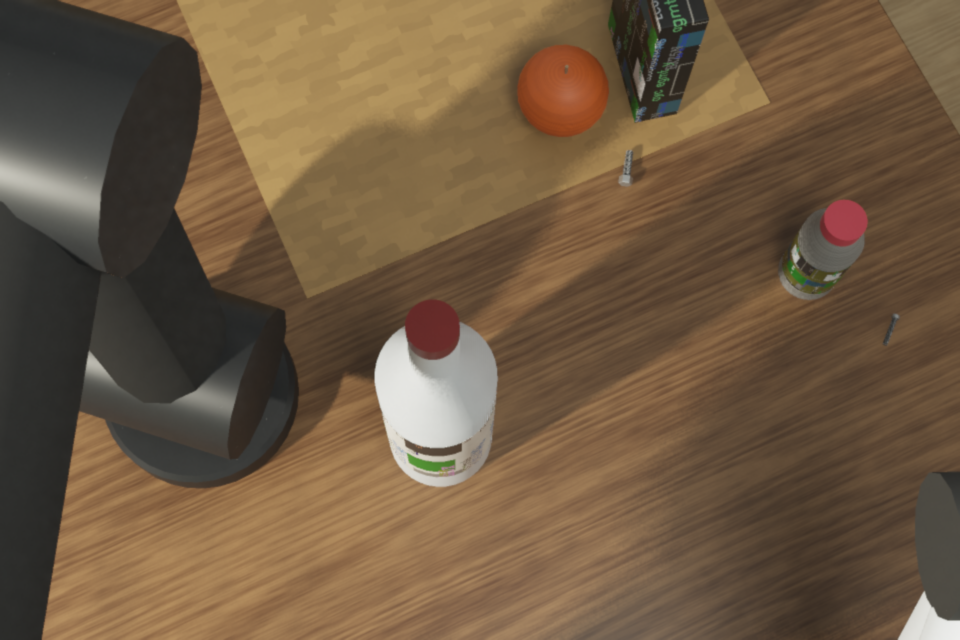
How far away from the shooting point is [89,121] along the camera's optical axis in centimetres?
57.3

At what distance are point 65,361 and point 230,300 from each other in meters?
0.341

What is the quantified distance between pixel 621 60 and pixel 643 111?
0.049m

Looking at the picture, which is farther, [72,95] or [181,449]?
[181,449]

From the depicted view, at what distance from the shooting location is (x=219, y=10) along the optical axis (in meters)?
1.170

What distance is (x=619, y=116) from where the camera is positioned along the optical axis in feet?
3.767

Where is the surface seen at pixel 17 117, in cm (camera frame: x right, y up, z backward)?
(-18.4, 8.0, -57.5)

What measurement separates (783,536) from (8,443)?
63.0 centimetres

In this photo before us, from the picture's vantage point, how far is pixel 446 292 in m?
1.107

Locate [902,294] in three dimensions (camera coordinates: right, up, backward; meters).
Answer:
(0.324, 0.020, -1.111)

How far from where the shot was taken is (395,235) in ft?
3.671

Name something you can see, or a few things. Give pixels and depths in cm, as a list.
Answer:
- box (656, 51): 102.7 cm
- bottle (823, 250): 102.2 cm

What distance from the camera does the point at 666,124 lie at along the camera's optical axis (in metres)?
1.147

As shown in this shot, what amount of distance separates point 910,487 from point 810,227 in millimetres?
211

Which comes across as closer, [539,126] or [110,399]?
[110,399]

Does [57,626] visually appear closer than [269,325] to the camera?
No

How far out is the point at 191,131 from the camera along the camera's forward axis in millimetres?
666

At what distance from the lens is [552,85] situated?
3.563ft
